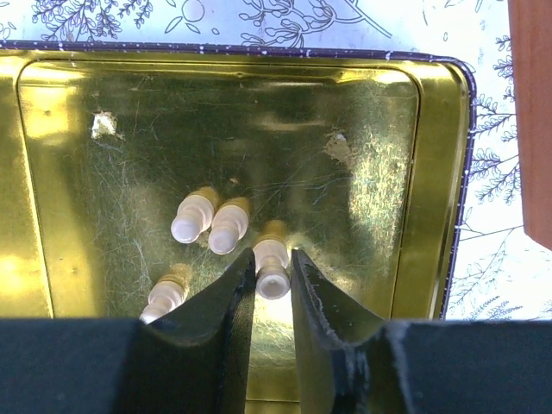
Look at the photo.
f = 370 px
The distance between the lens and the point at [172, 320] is 7.6 cm.
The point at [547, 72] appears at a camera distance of 13.5 cm.
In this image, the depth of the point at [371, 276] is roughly 17.7 cm.
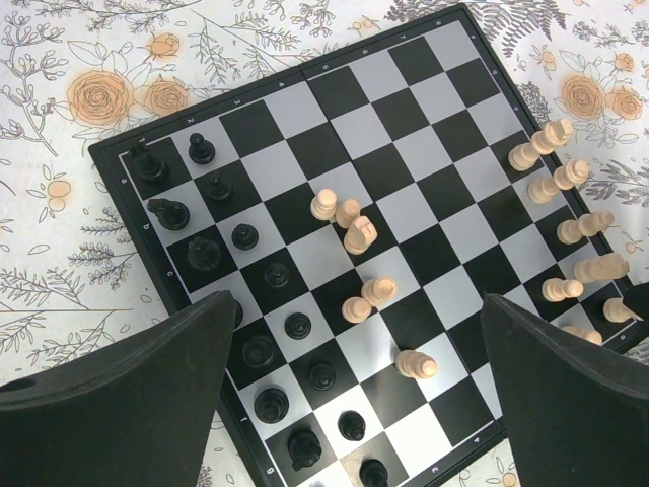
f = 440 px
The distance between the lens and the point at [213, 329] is 13.2 cm.
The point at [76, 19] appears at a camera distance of 30.8 cm.
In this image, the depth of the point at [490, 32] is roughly 33.9 cm.
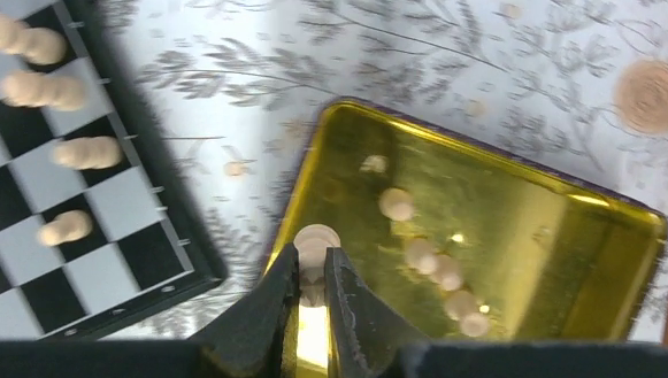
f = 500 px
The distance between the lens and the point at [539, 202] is 27.6 cm.
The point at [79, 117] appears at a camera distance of 25.9 cm.
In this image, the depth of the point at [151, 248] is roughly 26.8 cm.
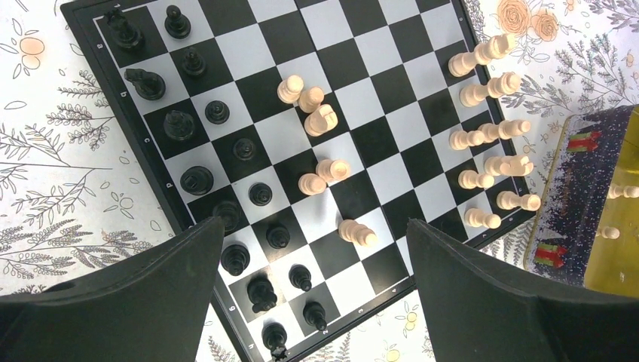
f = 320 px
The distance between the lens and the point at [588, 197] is 28.0 cm.
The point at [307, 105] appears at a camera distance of 22.2 cm.
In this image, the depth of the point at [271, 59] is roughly 22.8 cm.
